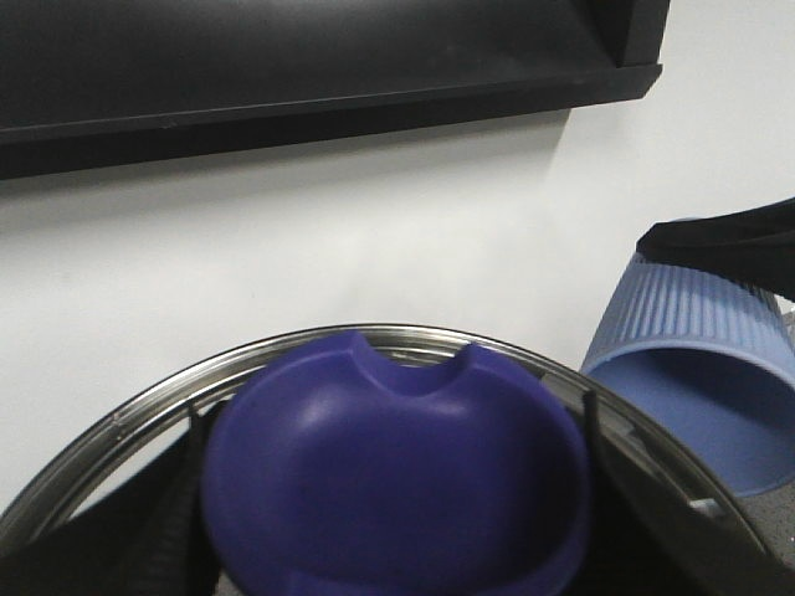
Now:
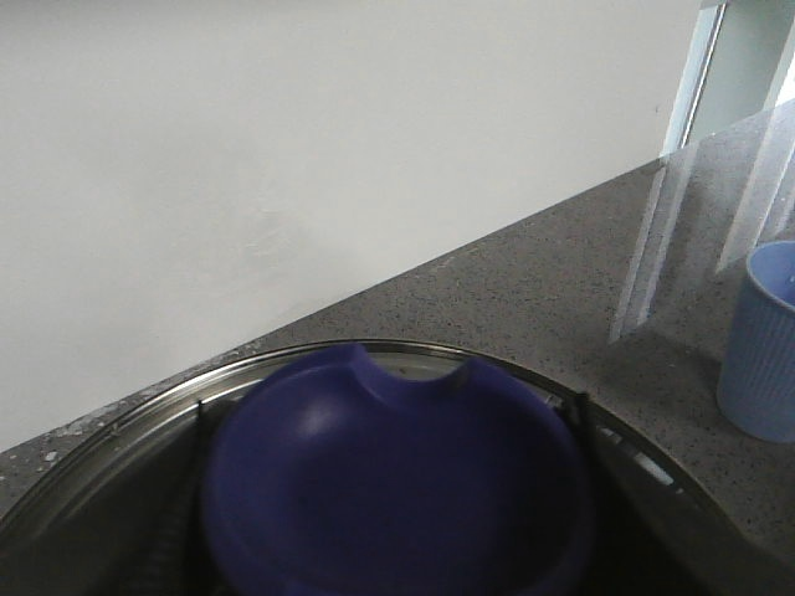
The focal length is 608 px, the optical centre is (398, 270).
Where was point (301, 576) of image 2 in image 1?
on the gripper
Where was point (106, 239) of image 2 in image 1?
hidden
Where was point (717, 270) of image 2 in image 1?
out of view
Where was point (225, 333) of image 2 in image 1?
hidden
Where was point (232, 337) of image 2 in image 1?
hidden
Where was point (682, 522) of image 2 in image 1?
on the gripper
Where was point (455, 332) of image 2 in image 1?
hidden
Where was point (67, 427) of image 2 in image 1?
hidden
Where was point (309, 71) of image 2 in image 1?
[496, 242]
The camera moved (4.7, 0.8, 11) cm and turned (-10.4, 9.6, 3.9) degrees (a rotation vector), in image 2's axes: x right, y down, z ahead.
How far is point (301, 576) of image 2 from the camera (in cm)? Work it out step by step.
In image 1: it moves with the camera, so can't triangulate
Depth ≈ 7.7 cm
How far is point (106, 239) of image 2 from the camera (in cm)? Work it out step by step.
In image 1: hidden, so can't triangulate
Depth ≈ 35.1 cm
